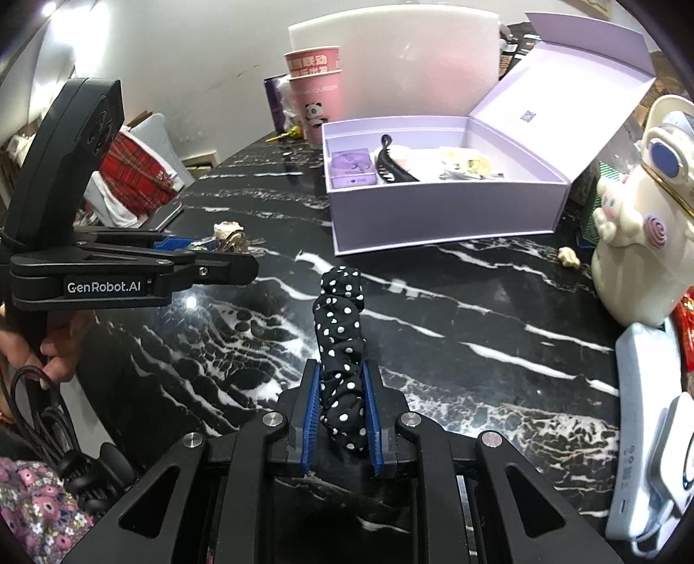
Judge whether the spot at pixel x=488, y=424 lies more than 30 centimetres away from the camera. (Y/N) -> N
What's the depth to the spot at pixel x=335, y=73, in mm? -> About 296 millimetres.
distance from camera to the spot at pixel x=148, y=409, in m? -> 0.145 metres, roughly.
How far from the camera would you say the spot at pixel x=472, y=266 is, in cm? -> About 19.2 centimetres.
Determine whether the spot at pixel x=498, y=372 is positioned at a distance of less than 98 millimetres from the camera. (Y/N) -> N
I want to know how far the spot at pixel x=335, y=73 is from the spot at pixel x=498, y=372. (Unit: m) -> They're about 0.422 metres apart.
